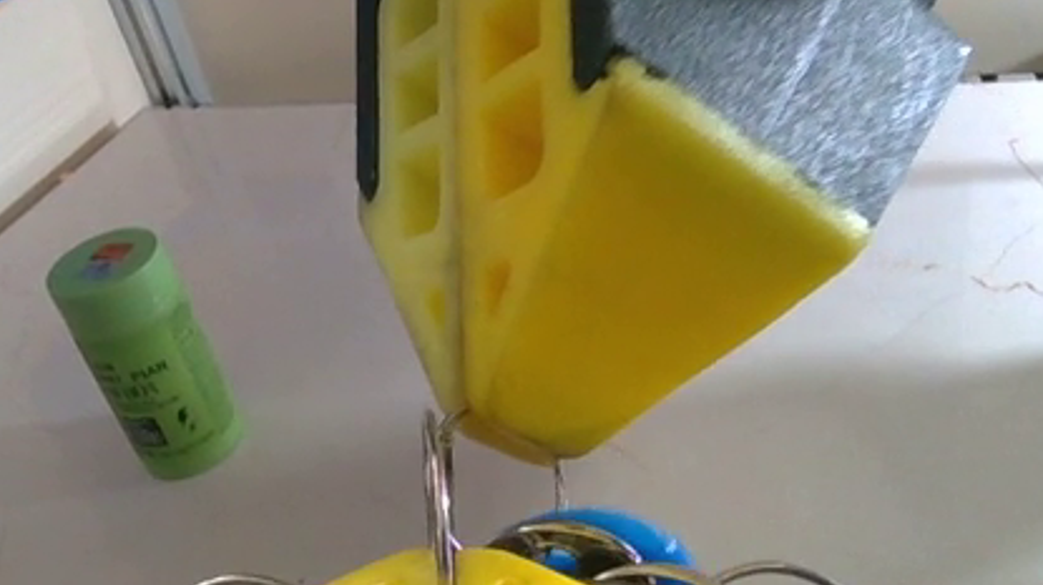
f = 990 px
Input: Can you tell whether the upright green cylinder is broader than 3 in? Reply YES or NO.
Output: NO
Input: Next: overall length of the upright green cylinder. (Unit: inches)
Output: 4.6
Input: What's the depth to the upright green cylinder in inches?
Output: 16.1
